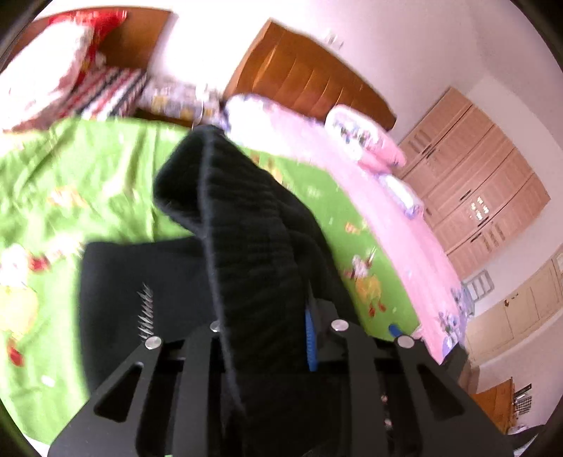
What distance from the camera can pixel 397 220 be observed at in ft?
3.849

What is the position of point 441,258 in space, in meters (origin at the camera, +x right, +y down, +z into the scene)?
(1.327, 0.223, 1.414)

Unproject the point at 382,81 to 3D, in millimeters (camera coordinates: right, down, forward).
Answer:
(1058, -1552, 1666)

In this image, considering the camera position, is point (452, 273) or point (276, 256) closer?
point (276, 256)

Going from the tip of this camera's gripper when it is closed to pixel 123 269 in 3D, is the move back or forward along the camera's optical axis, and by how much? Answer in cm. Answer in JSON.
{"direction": "forward", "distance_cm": 3.9}

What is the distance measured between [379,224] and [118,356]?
3.378 ft

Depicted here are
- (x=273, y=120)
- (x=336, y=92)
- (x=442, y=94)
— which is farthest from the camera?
(x=442, y=94)

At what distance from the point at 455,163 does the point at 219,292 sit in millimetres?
3152

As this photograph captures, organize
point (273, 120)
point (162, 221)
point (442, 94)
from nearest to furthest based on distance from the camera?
1. point (162, 221)
2. point (273, 120)
3. point (442, 94)

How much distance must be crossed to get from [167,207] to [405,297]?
1.937ft

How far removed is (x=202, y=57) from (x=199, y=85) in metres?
0.219

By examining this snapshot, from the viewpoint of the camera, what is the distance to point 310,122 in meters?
1.499

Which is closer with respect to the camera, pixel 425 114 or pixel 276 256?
pixel 276 256

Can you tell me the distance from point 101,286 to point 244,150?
0.446 m

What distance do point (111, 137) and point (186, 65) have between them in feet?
4.059

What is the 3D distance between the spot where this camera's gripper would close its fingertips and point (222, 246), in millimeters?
58

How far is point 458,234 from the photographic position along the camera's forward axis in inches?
81.52

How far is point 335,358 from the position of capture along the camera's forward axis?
0.066 metres

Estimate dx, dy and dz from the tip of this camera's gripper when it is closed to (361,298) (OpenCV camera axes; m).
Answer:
(0.162, 0.098, 0.267)

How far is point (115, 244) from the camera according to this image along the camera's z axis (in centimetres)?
17.3

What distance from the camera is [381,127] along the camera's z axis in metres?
2.054

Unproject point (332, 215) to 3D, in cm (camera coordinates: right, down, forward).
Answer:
(13.3, -4.2, 54.1)

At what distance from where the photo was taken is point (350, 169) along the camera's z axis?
4.087 ft

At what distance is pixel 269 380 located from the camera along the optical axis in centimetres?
6.7

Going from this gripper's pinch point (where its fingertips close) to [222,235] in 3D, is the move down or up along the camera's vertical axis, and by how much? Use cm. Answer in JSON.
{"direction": "up", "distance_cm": 3.3}

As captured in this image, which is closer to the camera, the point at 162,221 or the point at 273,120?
the point at 162,221

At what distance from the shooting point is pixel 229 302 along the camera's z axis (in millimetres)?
78
